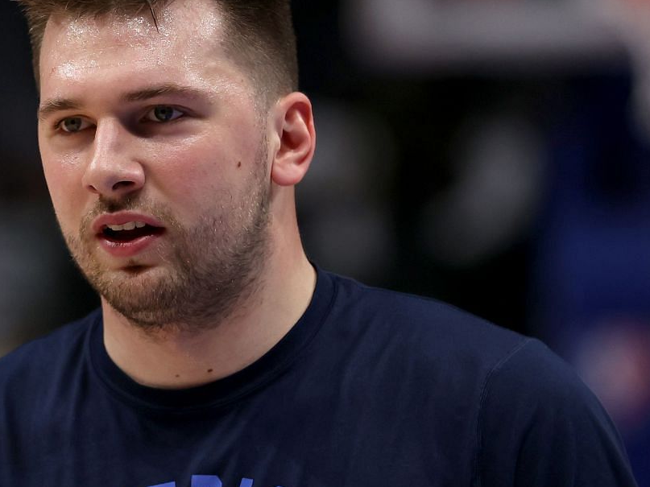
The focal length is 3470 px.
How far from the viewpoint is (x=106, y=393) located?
4.47 metres

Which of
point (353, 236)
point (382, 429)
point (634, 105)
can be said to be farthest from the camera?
point (353, 236)

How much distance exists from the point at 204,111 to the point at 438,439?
504mm

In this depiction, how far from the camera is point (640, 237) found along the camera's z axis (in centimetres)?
1504

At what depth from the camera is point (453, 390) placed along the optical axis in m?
4.22

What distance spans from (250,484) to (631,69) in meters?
10.5

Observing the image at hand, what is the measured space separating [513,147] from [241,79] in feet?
68.1

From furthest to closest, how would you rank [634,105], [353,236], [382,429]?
[353,236] → [634,105] → [382,429]

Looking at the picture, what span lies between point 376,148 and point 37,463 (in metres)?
22.8

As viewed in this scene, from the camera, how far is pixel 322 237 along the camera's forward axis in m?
25.4

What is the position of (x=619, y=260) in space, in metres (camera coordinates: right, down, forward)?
(1.27, 0.07, 15.04)

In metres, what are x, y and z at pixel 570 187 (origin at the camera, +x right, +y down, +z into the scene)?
(1.09, -0.25, 15.37)

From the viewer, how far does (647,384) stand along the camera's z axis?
14870mm

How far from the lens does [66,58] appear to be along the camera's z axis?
14.2ft

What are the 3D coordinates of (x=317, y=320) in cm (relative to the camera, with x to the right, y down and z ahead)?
(-1, 10, 450)

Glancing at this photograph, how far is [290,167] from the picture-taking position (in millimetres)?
4543

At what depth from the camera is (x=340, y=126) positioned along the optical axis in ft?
90.1

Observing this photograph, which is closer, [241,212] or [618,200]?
[241,212]

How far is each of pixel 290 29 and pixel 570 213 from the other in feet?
35.4

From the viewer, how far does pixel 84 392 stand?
14.8 feet

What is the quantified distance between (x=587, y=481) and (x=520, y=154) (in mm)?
21026

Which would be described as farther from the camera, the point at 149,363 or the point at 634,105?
the point at 634,105

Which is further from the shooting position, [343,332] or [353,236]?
[353,236]
